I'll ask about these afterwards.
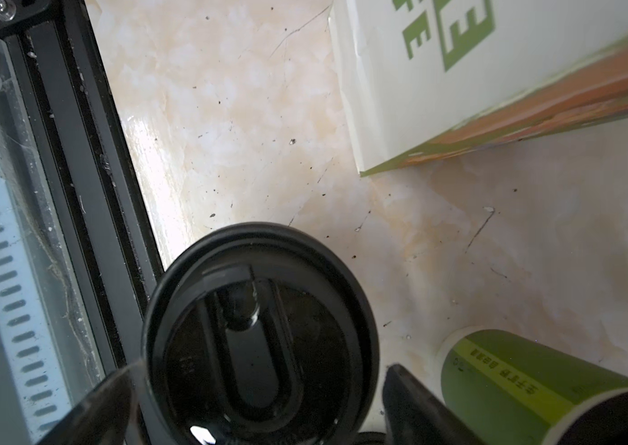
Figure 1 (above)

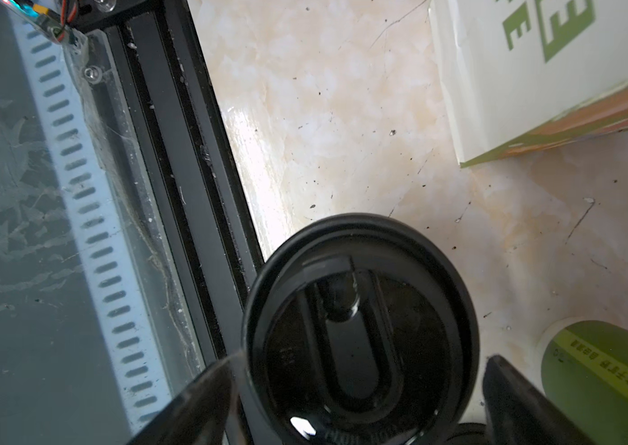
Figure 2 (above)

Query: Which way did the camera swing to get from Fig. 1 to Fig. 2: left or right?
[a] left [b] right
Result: a
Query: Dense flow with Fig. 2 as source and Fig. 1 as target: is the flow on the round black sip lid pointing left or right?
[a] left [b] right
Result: a
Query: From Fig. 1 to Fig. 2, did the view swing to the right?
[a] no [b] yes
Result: a
